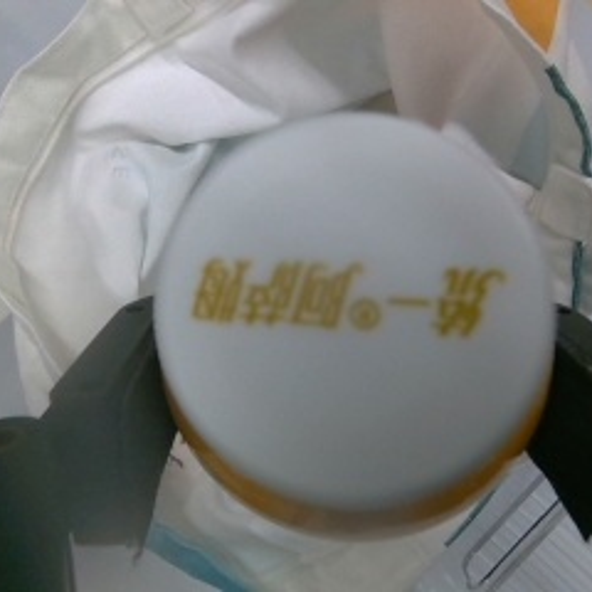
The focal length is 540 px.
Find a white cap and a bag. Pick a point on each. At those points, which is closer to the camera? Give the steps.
White cap: at (356, 312), depth: about 7.3 cm
Bag: at (168, 77), depth: about 26.1 cm
Comparison: 7.3 < 26.1
Closer: white cap
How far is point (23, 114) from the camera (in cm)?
25.6
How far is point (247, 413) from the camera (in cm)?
7.2
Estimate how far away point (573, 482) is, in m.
0.080
